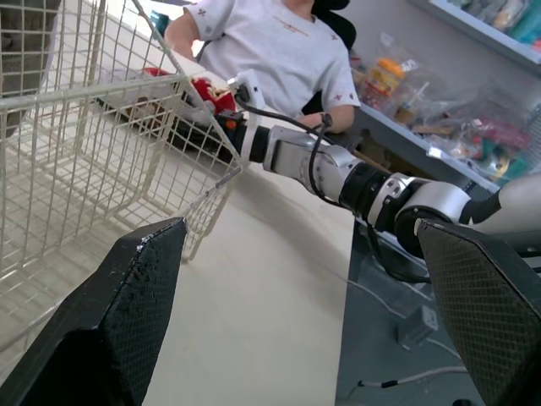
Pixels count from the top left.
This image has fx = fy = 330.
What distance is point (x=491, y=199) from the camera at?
~30.9 centimeters
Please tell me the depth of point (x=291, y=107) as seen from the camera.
~112.7 centimeters
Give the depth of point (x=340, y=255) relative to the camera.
~42.5 centimeters
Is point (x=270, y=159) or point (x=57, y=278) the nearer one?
point (x=57, y=278)
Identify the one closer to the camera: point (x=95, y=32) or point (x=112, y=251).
point (x=112, y=251)
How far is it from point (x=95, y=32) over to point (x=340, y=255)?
~34.3 centimeters
